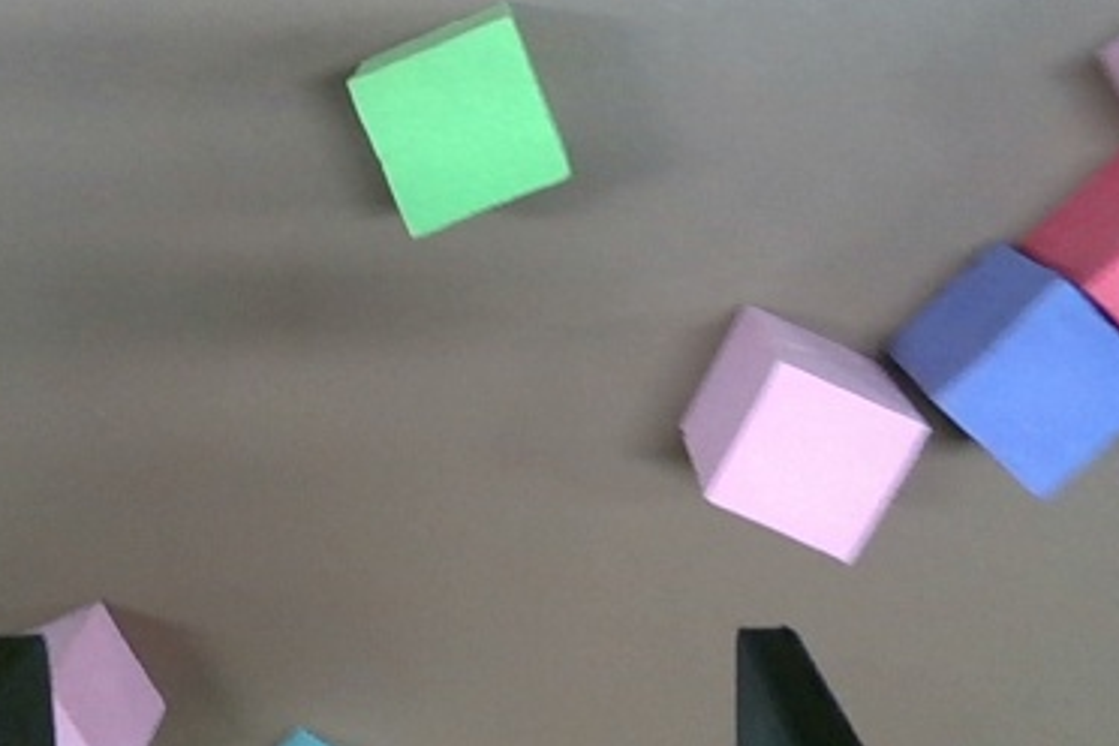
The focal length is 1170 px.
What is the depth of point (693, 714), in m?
0.508
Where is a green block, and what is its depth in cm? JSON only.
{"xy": [455, 115], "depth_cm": 39.8}
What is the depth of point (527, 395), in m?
0.477
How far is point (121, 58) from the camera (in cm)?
45.3
